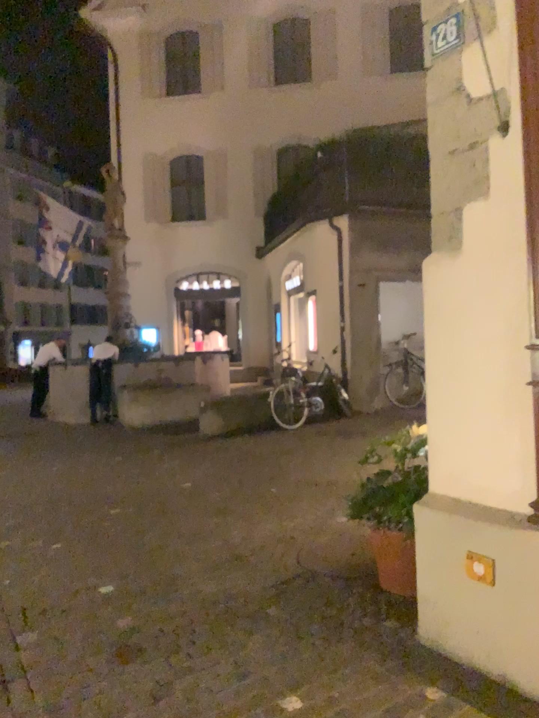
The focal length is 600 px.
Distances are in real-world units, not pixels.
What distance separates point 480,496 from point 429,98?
6.37 feet

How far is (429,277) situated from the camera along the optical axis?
2.99 meters

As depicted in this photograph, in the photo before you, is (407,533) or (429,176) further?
(407,533)

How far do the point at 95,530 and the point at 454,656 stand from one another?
312 centimetres

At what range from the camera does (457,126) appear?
9.20 feet

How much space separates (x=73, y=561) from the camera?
169 inches

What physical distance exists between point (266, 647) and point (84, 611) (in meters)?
1.18

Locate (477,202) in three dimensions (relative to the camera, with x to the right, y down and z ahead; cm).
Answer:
(95, -68, 273)

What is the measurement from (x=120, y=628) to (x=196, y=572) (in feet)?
2.45

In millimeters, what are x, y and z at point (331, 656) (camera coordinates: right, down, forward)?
(301, 1463, 2889)

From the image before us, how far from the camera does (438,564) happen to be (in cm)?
280

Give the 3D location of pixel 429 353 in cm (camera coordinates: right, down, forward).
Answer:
(81, 1, 302)

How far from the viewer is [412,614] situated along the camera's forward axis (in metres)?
3.08

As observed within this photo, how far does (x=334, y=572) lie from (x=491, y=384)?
1.77 meters

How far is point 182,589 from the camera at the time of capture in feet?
12.2

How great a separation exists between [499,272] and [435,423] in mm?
821

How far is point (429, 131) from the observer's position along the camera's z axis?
3.00m

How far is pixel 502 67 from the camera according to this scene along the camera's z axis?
101 inches

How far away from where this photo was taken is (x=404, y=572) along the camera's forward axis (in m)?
3.30

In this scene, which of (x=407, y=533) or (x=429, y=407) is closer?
(x=429, y=407)
